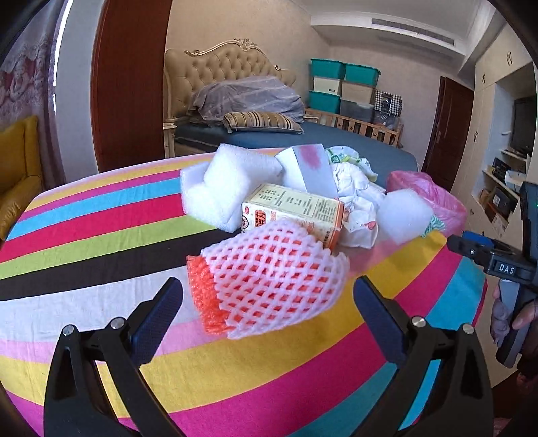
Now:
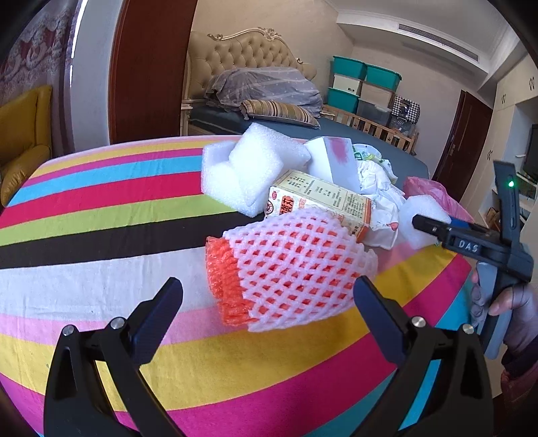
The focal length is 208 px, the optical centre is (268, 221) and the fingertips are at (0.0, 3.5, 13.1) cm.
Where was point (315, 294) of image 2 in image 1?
[285, 300]
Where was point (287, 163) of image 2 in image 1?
[256, 178]
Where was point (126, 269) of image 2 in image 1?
[120, 291]
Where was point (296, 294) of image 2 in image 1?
[268, 302]
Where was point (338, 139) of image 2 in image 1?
[308, 147]
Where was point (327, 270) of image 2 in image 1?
[295, 277]
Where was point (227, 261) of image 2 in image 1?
[206, 277]
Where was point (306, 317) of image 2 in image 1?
[279, 322]
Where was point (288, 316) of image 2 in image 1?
[262, 322]
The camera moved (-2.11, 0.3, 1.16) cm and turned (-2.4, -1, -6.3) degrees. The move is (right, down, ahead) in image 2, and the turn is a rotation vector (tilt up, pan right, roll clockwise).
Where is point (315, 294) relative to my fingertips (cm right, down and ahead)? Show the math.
In image 1: (285, 300)
Lens distortion: small
With the camera's turn undone = (285, 300) rotated by (2.4, 1, 6.3) degrees = (280, 292)
Shift in x = 280 − 315 = -35 px
Pixels from centre = 280 − 268 = 12 px
Depth = (focal length × move right − pixels from centre × move ahead) ÷ shift = (208 × (-2.11) − 12 × 1.16) ÷ (-35) = (-438.88 − 13.92) ÷ (-35) = -452.8 ÷ (-35) = 12.9 cm
Right of the camera ≈ 3.1 cm
Down from the camera ≈ 4.8 cm
From the fingertips = (right, down, depth) − fingertips = (3.1, 4.8, 12.9) − (0.0, 3.5, 13.1) = (3.1, 1.3, -0.2) cm
Is that point where the fingertips would close? maybe
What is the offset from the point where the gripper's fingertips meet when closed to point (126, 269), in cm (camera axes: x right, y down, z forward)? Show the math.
In image 1: (120, 291)
Lens distortion: too large to triangulate
Depth ≈ 14.6 cm
Right of the camera ≈ -12.3 cm
Down from the camera ≈ 4.1 cm
From the fingertips = (right, down, depth) − fingertips = (-12.3, 4.1, 14.6) − (0.0, 3.5, 13.1) = (-12.3, 0.6, 1.5) cm
Is that point where the fingertips would close? no
